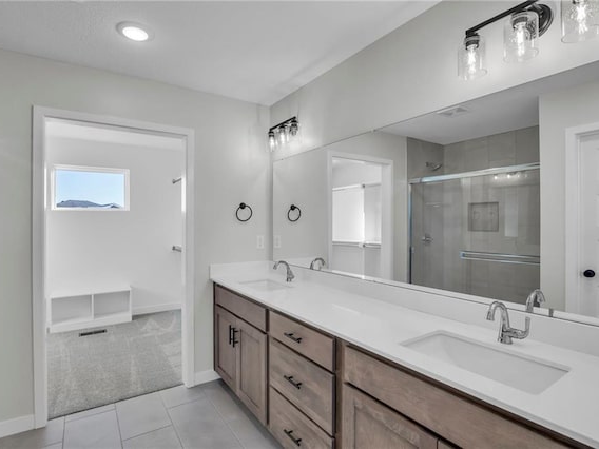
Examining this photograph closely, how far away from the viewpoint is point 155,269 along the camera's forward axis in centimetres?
467

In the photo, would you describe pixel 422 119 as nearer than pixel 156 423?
Yes

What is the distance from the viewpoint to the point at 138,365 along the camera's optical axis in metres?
2.98

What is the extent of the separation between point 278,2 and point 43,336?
2504 millimetres

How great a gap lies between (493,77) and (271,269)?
2.17m

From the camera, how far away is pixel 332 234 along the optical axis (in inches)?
94.4

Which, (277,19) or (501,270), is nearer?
(501,270)

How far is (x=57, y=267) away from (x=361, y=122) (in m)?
4.08

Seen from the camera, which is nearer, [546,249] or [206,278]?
[546,249]

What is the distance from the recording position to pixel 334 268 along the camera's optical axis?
93.1 inches

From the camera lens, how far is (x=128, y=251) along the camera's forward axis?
448 centimetres

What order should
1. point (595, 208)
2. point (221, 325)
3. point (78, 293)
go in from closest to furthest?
point (595, 208), point (221, 325), point (78, 293)

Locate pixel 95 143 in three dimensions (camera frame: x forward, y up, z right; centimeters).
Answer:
(429, 106, -268)

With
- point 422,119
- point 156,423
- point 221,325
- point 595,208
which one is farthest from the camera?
point 221,325

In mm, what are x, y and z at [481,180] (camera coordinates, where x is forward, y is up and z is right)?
(1535, 199, 823)

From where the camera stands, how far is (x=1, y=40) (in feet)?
6.37

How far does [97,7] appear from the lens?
1.68 m

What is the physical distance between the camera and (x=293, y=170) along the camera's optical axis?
2.79m

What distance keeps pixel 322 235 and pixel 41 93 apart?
2.13 metres

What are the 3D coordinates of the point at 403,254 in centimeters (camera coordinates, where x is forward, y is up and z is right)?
(187, -17, 58)

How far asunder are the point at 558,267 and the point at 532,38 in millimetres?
881

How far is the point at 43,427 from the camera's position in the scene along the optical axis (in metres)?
2.11

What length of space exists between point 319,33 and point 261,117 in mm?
1198
